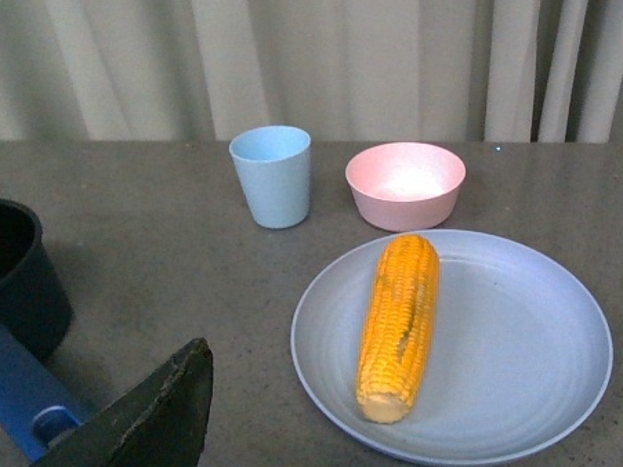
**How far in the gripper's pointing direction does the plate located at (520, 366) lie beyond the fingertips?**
~8.5 inches

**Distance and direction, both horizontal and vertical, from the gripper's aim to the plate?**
3.2 inches to the right / 8.4 inches down

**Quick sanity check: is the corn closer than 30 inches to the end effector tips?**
Yes

